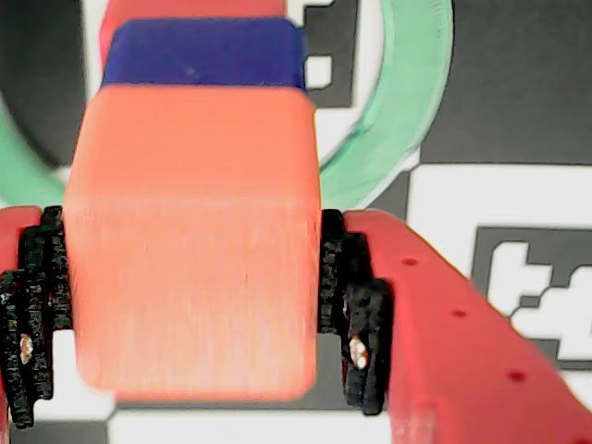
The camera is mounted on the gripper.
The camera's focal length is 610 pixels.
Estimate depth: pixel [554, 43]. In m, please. 0.094 metres
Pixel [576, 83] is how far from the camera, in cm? 9.6 centimetres
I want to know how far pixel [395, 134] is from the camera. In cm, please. 9.7 centimetres
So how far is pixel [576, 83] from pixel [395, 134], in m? 0.031 metres
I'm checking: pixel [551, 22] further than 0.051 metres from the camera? Yes
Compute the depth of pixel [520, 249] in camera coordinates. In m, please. 0.108 metres
